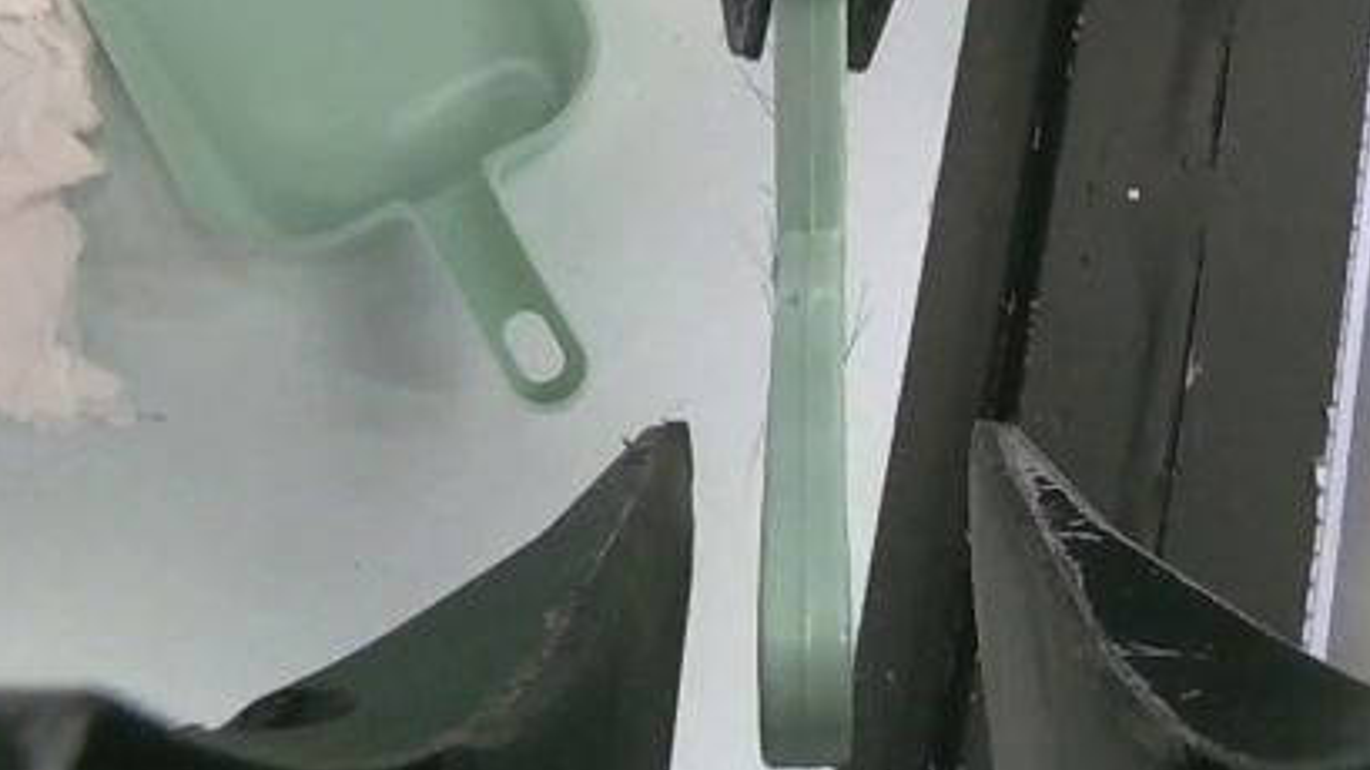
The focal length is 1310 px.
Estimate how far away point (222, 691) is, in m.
0.40
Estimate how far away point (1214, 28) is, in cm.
49.5
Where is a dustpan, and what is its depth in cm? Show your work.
Pixel: (343, 51)
Edges: (229, 233), (589, 53)
Apparent span = sqrt((589 - 229)^2 + (233 - 53)^2) = 402 px
Actual span ≈ 13.1 cm
Distance = focal length * actual span / apparent span = 1310 * 13.1 / 402 = 42.7 cm
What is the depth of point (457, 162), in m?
0.44
